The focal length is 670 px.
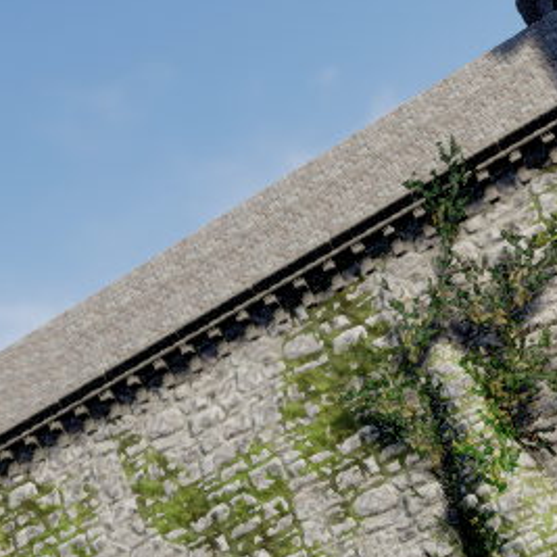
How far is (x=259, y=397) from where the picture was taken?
19.9 m

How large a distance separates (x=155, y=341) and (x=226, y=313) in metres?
2.35

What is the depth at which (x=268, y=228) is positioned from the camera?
20.8 metres

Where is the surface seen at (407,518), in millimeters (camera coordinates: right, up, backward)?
(3376, -6373, -16833)

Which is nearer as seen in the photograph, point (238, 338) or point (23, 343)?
point (238, 338)

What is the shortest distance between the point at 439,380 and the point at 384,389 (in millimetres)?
1527

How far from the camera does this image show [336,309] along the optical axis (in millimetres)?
19634

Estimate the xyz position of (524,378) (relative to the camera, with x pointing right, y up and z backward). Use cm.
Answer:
(629, -249, -1621)

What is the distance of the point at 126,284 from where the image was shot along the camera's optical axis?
22451mm

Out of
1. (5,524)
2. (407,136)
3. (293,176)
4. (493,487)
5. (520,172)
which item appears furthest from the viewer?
(5,524)

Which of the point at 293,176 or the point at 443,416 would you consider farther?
the point at 293,176

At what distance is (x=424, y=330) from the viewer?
18.3m

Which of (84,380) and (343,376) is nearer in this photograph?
(343,376)

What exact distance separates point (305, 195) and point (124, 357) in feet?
24.2

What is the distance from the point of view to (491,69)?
19219 mm

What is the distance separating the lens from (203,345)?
21.2m

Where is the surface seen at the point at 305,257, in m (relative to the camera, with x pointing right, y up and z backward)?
(0.89, 0.51, -20.01)

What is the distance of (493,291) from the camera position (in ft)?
58.2

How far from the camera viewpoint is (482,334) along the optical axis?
17.5 meters

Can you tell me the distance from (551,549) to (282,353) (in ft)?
31.1

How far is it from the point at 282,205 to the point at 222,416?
21.1ft

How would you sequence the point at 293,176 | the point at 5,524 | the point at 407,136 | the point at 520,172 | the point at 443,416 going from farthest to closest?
the point at 5,524 > the point at 293,176 > the point at 407,136 > the point at 520,172 > the point at 443,416

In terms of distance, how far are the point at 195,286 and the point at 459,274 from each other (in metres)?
7.96
